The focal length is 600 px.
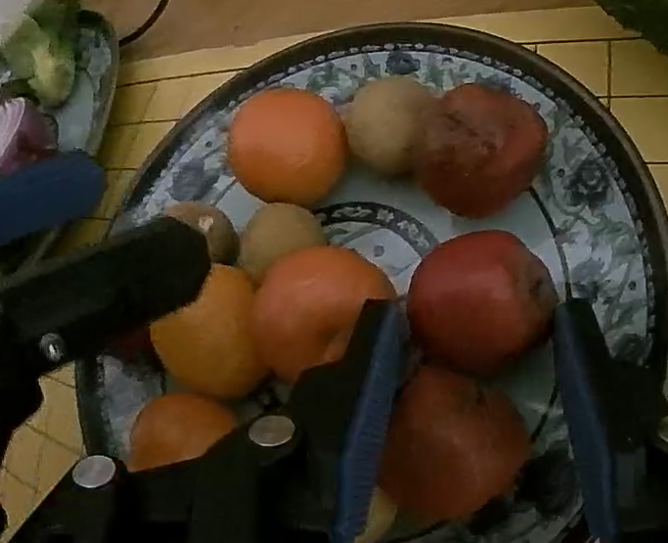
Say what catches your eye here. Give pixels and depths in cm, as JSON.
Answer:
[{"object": "red fruit", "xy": [480, 302], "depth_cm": 11.1}]

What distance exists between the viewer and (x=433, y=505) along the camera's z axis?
114mm

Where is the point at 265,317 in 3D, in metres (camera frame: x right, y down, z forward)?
(-0.016, 0.011, 0.143)

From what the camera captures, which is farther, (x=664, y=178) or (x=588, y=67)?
(x=588, y=67)

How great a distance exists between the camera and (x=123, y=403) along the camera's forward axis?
0.180 m

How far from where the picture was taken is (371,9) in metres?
0.215

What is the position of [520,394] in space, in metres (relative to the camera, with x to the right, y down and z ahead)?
(0.041, 0.029, 0.132)

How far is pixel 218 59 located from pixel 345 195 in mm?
103

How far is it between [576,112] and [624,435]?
0.091 metres

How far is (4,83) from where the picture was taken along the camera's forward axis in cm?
27.1

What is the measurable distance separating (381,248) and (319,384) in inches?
2.84

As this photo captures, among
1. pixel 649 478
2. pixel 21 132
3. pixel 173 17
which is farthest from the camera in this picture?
pixel 173 17

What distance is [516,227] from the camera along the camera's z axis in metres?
0.147

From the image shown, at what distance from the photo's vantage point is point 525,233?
0.477 feet

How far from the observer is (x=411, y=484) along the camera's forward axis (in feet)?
0.379

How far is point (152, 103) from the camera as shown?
0.811 feet

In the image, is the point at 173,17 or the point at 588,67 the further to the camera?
the point at 173,17
